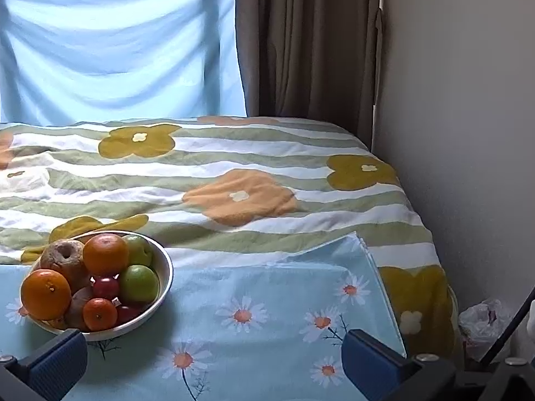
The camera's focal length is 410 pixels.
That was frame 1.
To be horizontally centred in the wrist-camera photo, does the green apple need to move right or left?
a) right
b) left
a

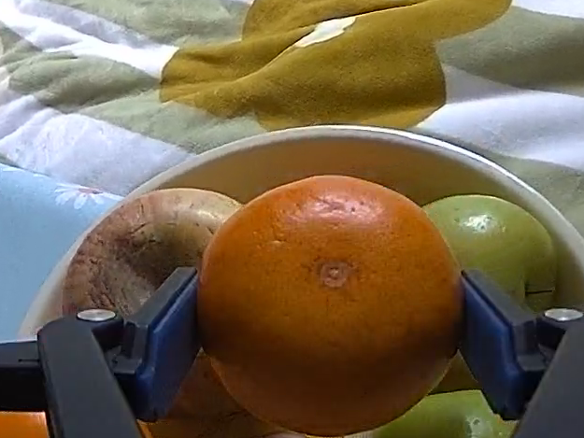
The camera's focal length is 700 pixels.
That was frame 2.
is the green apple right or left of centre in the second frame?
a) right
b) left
a

